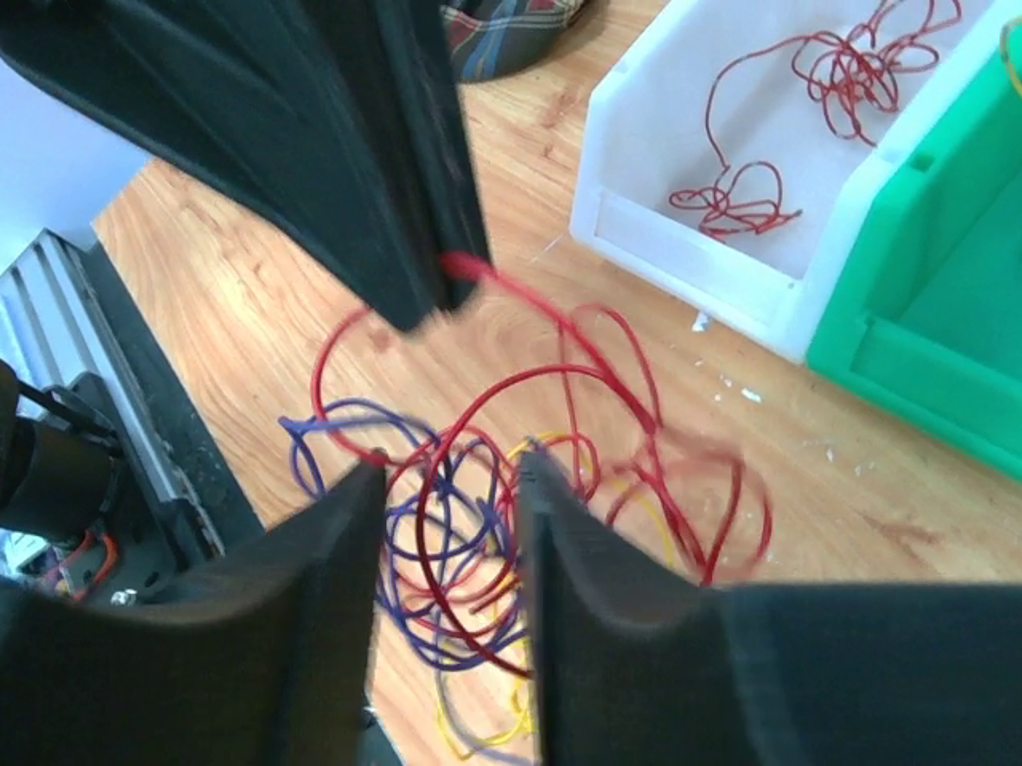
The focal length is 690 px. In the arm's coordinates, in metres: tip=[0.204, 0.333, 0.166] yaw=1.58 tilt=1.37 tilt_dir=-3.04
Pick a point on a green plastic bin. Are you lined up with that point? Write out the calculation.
Green plastic bin: at (998, 347)
Going straight down, the gripper lands at: (631, 592)
Offset right in the picture ≈ 0.145 m
Offset up in the picture ≈ 0.075 m
Picture right, in the arm's axes = (cos(yaw), sin(yaw)) = (cos(1.58), sin(1.58)) = (-0.009, 1.000)
Picture up, in the arm's axes = (-sin(yaw), cos(yaw)) = (-1.000, -0.009)
Move = offset right * picture right + offset up * picture up = 0.145 * (-0.009, 1.000) + 0.075 * (-1.000, -0.009) = (-0.076, 0.144) m
Goal = tip + move = (0.204, 0.333) + (-0.076, 0.144) = (0.128, 0.477) m
Distance to move = sqrt((-0.076)^2 + 0.144^2) = 0.163 m
Lined up (within 0.02 m)? 0.163 >= 0.02, so no
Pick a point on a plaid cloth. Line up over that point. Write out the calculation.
Plaid cloth: at (505, 32)
Going straight down, the gripper lands at: (631, 592)
Offset right in the picture ≈ -0.038 m
Offset up in the picture ≈ 0.326 m
Picture right, in the arm's axes = (cos(yaw), sin(yaw)) = (cos(1.58), sin(1.58)) = (-0.009, 1.000)
Picture up, in the arm's axes = (-sin(yaw), cos(yaw)) = (-1.000, -0.009)
Move = offset right * picture right + offset up * picture up = -0.038 * (-0.009, 1.000) + 0.326 * (-1.000, -0.009) = (-0.326, -0.041) m
Goal = tip + move = (0.204, 0.333) + (-0.326, -0.041) = (-0.122, 0.292) m
Distance to move = sqrt((-0.326)^2 + (-0.041)^2) = 0.329 m
Lined up before moving (within 0.02 m)? 0.329 >= 0.02, so no
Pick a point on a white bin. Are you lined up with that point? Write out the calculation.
White bin: at (759, 280)
Going straight down, the gripper lands at: (631, 592)
Offset right in the picture ≈ 0.070 m
Offset up in the picture ≈ 0.099 m
Picture right, in the arm's axes = (cos(yaw), sin(yaw)) = (cos(1.58), sin(1.58)) = (-0.009, 1.000)
Picture up, in the arm's axes = (-sin(yaw), cos(yaw)) = (-1.000, -0.009)
Move = offset right * picture right + offset up * picture up = 0.070 * (-0.009, 1.000) + 0.099 * (-1.000, -0.009) = (-0.100, 0.069) m
Goal = tip + move = (0.204, 0.333) + (-0.100, 0.069) = (0.104, 0.402) m
Distance to move = sqrt((-0.100)^2 + 0.069^2) = 0.121 m
Lined up (within 0.02 m)? 0.121 >= 0.02, so no
